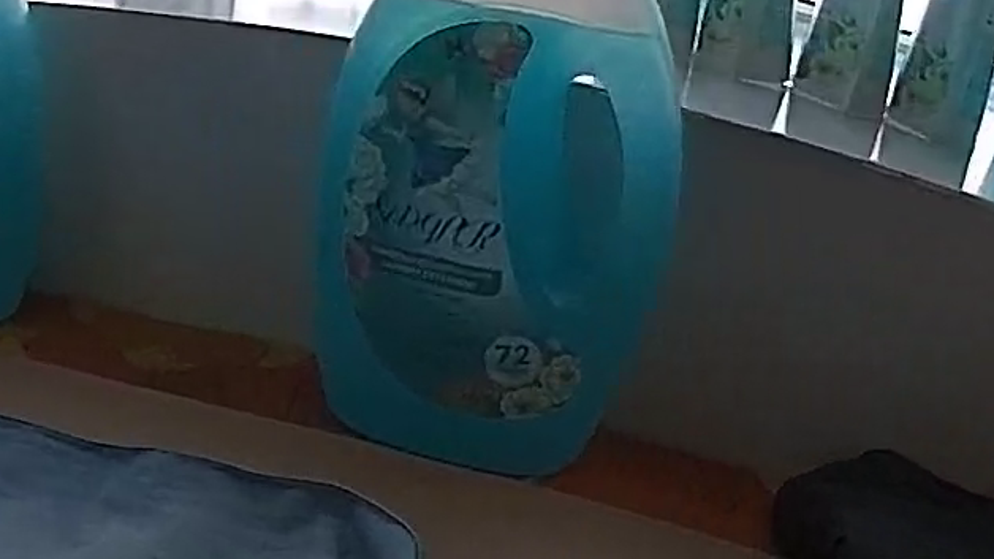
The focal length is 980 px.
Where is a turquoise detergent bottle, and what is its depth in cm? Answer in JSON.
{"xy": [497, 182], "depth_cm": 39.8}
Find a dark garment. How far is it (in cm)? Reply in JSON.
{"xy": [885, 540], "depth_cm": 37.7}
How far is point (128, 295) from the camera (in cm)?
56.6
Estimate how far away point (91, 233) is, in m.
0.55
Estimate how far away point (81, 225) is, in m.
0.55
